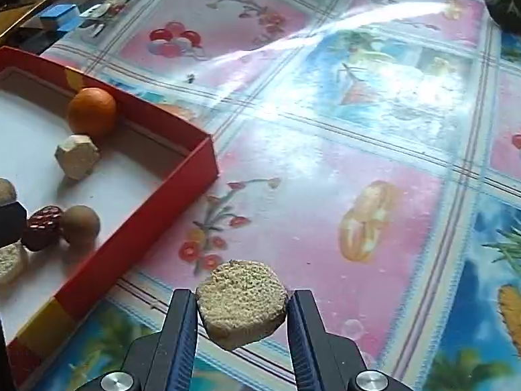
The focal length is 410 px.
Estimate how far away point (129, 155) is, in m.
0.251
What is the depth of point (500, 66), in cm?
27.6
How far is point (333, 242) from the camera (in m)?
0.198
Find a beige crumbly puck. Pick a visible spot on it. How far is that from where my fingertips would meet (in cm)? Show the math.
Where the fingertips would meet: pixel (238, 314), depth: about 12.9 cm
Beige crumbly puck: pixel (244, 296), depth: about 12.0 cm
Ahead = object depth - fingertip depth = 12.0 - 12.9 = -0.9 cm
Right of the fingertips: about 0.2 cm
Down from the fingertips: about -0.8 cm
Total distance = sqrt(ahead^2 + right^2 + down^2) = sqrt((-0.9)^2 + 0.2^2 + (-0.8)^2) = 1.2 cm
